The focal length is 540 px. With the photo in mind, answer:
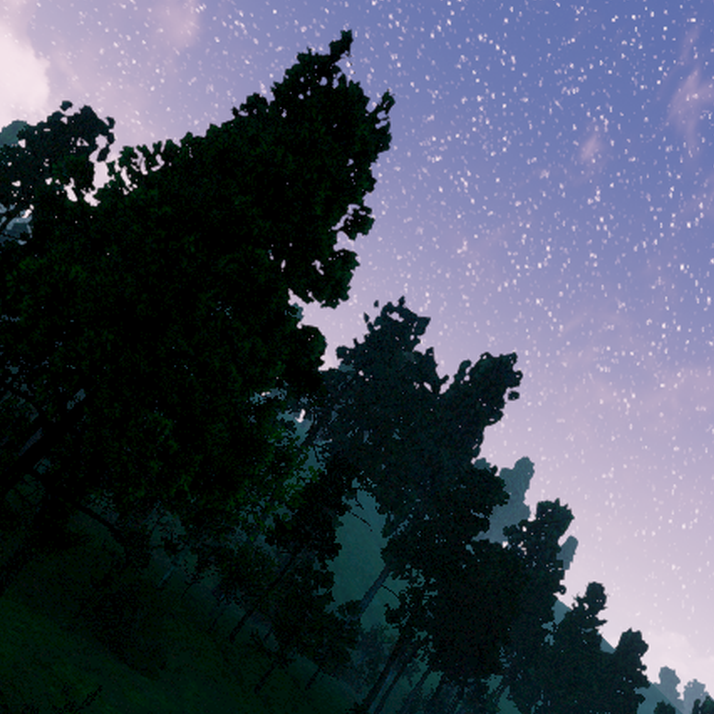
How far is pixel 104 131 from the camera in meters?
72.9

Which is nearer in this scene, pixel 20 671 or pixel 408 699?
pixel 20 671

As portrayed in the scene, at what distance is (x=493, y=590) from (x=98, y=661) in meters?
57.0

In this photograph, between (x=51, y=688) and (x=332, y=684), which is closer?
(x=51, y=688)

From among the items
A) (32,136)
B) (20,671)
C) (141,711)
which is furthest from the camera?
(32,136)

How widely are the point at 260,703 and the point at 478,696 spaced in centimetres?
4212

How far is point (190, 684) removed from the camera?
4774 centimetres

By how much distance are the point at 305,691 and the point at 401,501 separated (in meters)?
27.9

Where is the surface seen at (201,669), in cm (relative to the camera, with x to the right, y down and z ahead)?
(-1533, 3025, 5137)

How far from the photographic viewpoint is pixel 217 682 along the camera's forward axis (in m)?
51.6

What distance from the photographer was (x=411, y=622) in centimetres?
6929

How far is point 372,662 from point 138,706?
51.4 metres

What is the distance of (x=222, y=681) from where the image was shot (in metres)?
52.4

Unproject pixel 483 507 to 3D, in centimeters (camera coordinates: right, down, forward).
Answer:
(1615, 1956, 7331)

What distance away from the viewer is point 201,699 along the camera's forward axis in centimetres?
4708

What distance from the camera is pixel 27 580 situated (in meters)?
42.9

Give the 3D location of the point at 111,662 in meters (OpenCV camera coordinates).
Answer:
(-19.45, 23.91, 40.70)

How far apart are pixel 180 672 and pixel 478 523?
4189 cm

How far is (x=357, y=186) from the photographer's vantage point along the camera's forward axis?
57.4 feet

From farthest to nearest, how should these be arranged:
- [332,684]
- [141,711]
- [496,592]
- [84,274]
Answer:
[496,592]
[332,684]
[141,711]
[84,274]

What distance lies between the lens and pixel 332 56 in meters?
18.1

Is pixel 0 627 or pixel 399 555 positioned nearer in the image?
pixel 0 627

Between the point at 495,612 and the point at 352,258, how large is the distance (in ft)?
240
